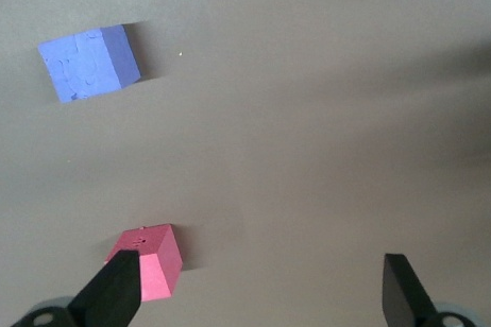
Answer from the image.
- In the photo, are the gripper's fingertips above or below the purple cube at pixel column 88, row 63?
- below
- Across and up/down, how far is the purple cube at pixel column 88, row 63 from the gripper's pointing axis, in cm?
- 17.5cm to the left and 9.7cm up
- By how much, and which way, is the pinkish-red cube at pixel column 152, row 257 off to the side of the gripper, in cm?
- 13.7cm to the left
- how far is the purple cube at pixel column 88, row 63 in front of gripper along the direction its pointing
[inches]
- 8.8in
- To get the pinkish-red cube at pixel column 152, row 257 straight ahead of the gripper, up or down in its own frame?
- down
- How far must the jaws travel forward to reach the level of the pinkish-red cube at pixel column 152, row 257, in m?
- 0.271m
